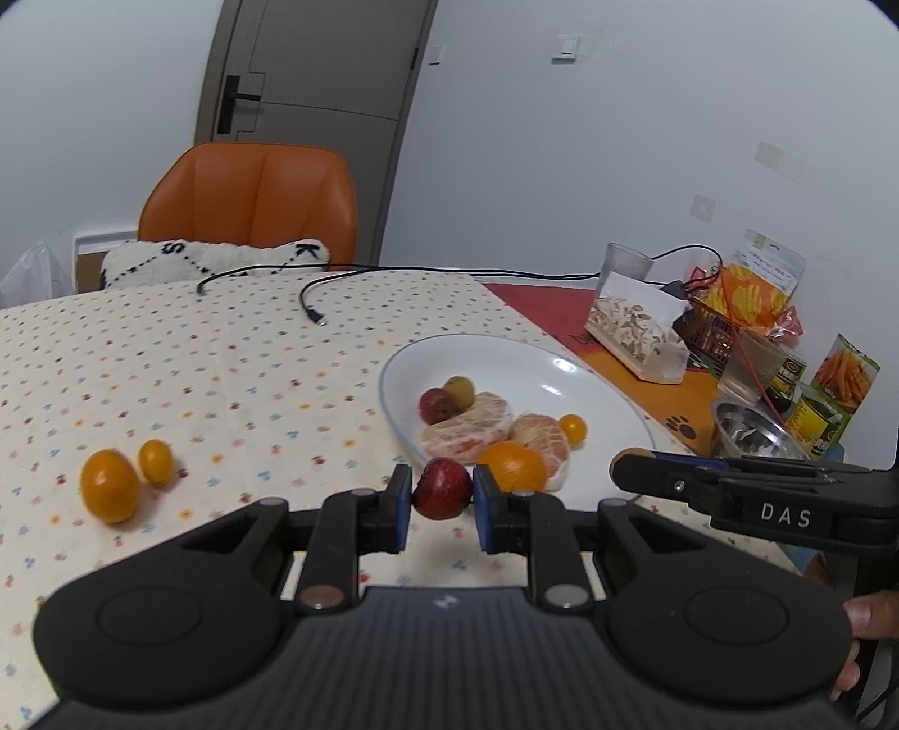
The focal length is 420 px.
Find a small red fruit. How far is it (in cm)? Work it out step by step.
Pixel: (441, 495)
Edges: (419, 479), (469, 503)
Apparent span = √((469 − 419)² + (503 − 479)²) = 55 px
Actual span ≈ 1.9 cm
Depth = focal length × actual span ÷ apparent span = 420 × 1.9 ÷ 55 = 14.5 cm
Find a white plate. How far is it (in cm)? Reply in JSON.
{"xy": [538, 381], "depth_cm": 36.5}
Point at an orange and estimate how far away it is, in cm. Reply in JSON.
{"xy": [110, 487], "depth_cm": 15.4}
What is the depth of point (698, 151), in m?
0.689
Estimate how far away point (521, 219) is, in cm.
116.0
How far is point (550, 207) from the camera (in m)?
1.064
